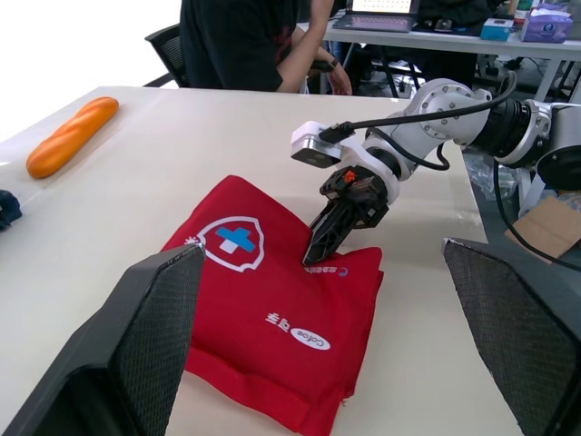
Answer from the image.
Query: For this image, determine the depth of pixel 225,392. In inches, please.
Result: 9.7
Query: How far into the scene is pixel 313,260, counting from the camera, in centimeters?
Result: 33.5
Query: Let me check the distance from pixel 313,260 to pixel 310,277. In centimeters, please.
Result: 1.9
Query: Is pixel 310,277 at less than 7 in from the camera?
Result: no
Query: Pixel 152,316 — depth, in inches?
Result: 2.7
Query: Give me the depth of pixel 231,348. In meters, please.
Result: 0.253
